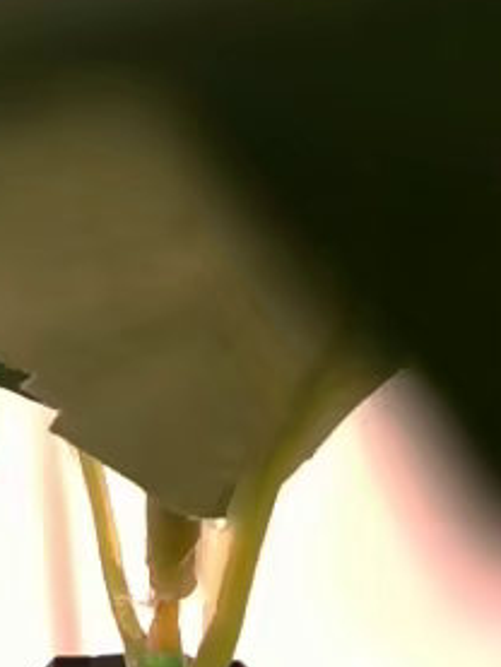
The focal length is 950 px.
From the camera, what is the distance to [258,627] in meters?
0.362

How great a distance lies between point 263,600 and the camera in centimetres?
36.2

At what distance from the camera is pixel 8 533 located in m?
0.346

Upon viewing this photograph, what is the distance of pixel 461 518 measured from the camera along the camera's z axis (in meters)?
0.365

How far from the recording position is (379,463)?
363 mm

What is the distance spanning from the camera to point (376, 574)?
363 mm

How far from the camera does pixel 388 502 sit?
1.193 ft
